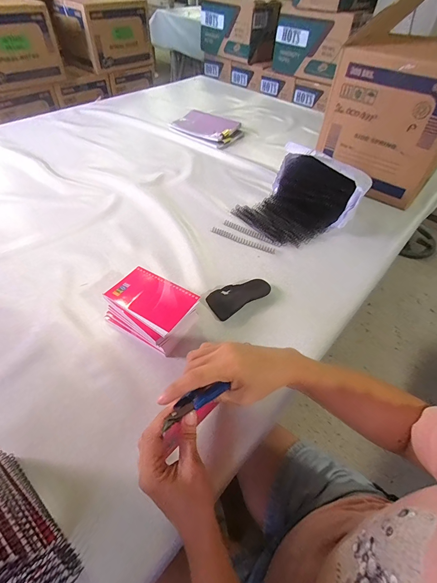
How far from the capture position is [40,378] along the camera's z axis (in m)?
0.430

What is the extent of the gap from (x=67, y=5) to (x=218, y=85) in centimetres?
83.3

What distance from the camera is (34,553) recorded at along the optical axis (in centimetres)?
23.7

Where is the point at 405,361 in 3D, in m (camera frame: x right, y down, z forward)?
(0.835, 0.315, 1.312)

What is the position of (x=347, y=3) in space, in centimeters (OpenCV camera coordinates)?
(55.9, -125.4, 127.9)

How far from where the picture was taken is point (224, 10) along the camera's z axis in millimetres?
1661

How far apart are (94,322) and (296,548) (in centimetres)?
42.5

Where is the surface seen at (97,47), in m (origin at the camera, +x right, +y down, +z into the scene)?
(-0.605, -1.216, 1.467)

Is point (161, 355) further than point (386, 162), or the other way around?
point (386, 162)

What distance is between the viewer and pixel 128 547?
1.012ft

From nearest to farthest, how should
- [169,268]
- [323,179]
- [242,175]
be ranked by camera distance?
[169,268]
[323,179]
[242,175]

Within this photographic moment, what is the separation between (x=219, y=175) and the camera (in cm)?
82.0

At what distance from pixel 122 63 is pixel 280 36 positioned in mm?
858

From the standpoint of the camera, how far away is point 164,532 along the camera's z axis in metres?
0.319

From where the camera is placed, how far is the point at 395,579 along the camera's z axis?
23.3 centimetres

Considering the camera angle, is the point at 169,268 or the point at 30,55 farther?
the point at 30,55

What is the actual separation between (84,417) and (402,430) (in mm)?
394

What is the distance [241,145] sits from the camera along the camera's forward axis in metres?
0.921

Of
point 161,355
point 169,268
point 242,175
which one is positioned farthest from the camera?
point 242,175

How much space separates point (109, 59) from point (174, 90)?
53.9 cm

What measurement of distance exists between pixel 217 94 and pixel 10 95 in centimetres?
93.5

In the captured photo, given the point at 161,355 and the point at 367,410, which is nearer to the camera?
the point at 367,410

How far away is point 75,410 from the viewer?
402 mm
